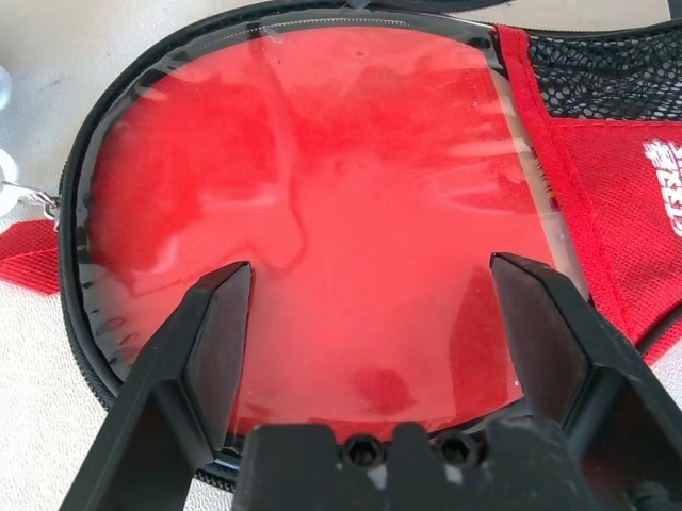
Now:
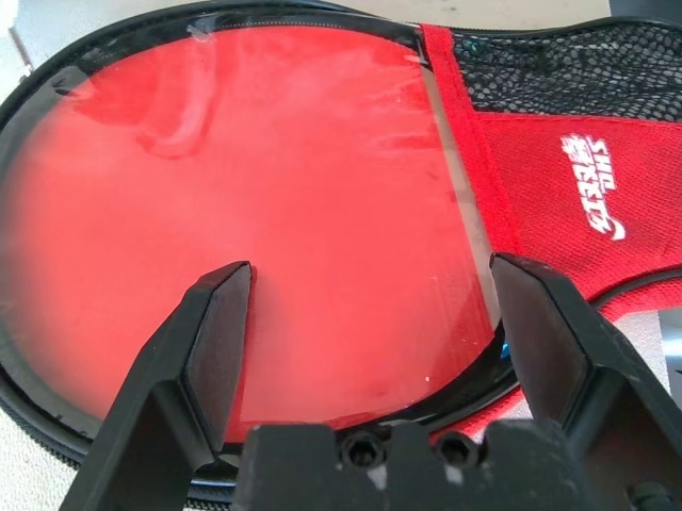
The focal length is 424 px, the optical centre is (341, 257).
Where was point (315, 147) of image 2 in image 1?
[386, 150]
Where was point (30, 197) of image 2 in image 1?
[110, 199]
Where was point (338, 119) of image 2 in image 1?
[406, 123]
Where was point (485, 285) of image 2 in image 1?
hidden
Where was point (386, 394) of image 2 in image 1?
[467, 400]
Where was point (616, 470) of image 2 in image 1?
on the gripper
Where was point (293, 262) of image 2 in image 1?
[369, 266]
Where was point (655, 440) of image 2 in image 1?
on the gripper
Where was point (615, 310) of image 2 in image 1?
out of view
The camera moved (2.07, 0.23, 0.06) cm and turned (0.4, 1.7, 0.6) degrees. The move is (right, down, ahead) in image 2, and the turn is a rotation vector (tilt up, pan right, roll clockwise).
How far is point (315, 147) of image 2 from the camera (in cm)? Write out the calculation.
In image 1: (386, 150)
Lens distortion: small
Without the rotation = (386, 150) rotated by (-0.4, -1.7, -0.6) degrees = (372, 153)
Disparity in x = 372 - 315 = 57 px
Pixels from centre = 372 - 341 = 31 px
Depth = (focal length * move right - pixels from centre * move ahead) / disparity = (424 * 2.07 - 31 * 0.06) / 57 = (877.68 - 1.86) / 57 = 875.82 / 57 = 15.4 cm
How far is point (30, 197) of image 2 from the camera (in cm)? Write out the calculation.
In image 1: (110, 199)
Lens distortion: small
Without the rotation = (110, 199) rotated by (-0.4, -1.7, -0.6) degrees = (93, 204)
Disparity in x = 93 - 30 = 63 px
Pixels from centre = 93 - 341 = -248 px
Depth = (focal length * move right - pixels from centre * move ahead) / disparity = (424 * 2.07 - (-248) * 0.06) / 63 = (877.68 - (-14.88)) / 63 = 892.56 / 63 = 14.2 cm
